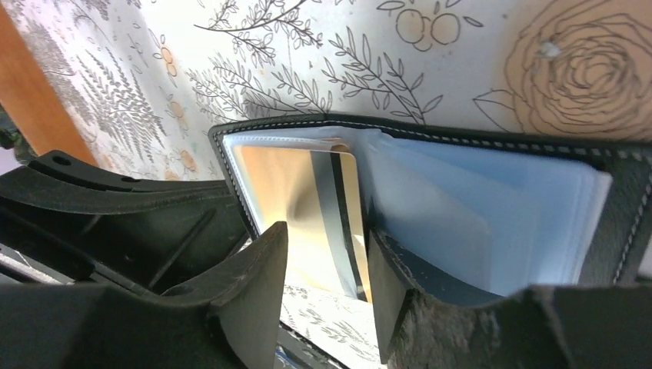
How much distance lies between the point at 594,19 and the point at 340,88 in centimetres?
7.5

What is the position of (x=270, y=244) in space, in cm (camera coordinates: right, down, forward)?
(-2.0, 1.9, 11.2)

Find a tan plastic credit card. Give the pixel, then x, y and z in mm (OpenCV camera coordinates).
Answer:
(296, 184), at (-14, -1, 139)

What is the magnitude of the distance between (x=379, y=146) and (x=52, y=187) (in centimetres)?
14.6

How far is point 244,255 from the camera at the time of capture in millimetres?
101

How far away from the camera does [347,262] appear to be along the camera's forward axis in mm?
151

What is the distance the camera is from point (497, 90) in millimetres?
90

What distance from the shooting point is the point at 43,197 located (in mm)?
140

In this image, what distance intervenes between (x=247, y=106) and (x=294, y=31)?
0.053 meters

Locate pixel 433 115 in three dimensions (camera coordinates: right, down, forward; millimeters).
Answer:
(33, -23, 106)

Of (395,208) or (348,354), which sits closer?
(395,208)

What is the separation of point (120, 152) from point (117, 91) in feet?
0.336

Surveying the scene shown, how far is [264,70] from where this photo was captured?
144 millimetres

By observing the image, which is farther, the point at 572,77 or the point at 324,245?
the point at 324,245

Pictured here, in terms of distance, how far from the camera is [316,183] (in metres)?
0.133

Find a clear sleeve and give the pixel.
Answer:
(477,207)

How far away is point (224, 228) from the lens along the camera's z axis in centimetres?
17.6

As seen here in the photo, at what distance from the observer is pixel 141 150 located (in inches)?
11.63

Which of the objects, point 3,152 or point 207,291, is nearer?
point 207,291
